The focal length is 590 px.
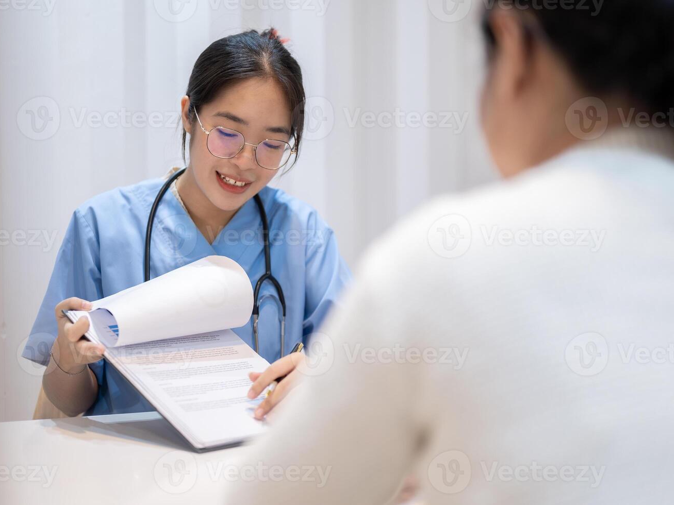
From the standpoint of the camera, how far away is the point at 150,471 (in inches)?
28.7

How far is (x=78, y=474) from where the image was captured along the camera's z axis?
725mm

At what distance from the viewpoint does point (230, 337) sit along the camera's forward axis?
1010mm

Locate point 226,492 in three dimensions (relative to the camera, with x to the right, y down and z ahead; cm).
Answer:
(-8, 18, 45)

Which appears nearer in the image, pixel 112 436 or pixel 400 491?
pixel 400 491

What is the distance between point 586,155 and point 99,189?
1485mm

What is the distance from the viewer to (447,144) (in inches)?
77.8

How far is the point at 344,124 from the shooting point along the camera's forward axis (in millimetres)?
1855

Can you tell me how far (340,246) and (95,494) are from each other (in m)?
1.31

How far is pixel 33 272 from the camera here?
1.60 meters

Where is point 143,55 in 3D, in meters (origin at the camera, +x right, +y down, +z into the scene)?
(-0.53, -0.54, 1.62)

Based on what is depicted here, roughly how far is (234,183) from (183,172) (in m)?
0.17

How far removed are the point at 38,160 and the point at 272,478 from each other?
4.71ft

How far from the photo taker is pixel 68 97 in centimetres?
157

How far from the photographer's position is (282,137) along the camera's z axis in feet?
4.20

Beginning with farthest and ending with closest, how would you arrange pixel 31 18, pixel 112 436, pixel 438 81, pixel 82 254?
1. pixel 438 81
2. pixel 31 18
3. pixel 82 254
4. pixel 112 436

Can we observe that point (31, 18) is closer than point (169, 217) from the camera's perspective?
No

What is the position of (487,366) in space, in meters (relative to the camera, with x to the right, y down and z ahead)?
(0.09, 0.07, 0.34)

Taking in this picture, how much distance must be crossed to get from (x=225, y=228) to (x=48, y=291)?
0.38 metres

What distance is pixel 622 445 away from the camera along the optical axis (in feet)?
1.11

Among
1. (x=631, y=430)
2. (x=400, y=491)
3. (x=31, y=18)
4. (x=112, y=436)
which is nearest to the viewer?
(x=631, y=430)

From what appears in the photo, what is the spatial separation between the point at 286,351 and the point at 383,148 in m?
0.88

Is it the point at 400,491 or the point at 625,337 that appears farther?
the point at 400,491
